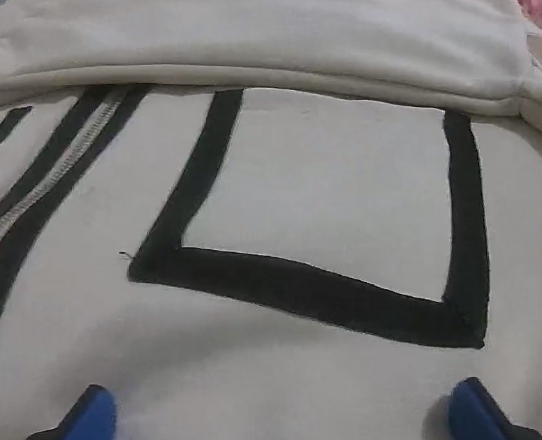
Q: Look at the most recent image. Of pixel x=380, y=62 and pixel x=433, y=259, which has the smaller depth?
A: pixel x=433, y=259
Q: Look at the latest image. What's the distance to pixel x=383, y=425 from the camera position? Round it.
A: 10 cm
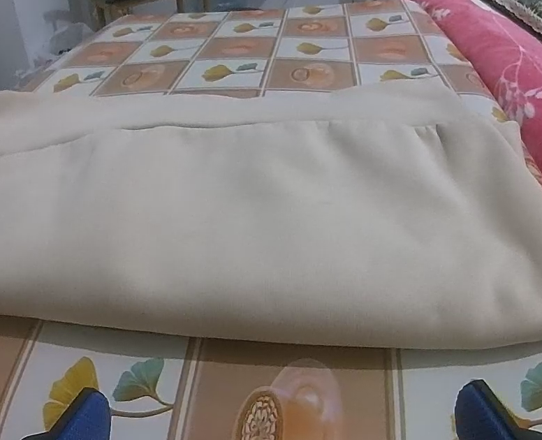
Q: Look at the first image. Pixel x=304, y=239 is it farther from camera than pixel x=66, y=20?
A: no
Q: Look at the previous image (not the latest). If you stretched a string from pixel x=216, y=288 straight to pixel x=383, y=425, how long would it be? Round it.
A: 6 cm
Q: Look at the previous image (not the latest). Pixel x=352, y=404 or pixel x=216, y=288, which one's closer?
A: pixel x=352, y=404
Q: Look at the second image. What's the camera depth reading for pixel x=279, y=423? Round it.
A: 17 cm
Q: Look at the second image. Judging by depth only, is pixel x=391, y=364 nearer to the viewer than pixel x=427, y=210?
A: yes
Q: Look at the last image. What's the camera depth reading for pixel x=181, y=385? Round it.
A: 19 cm
